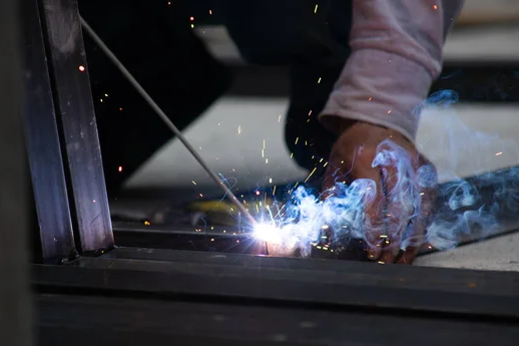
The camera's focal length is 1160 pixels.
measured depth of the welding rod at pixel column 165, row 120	107.9 centimetres.
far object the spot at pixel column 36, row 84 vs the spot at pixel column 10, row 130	The spot at pixel column 36, row 84.
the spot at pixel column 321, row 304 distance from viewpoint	74.7 centimetres.
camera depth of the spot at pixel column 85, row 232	91.8 centimetres.
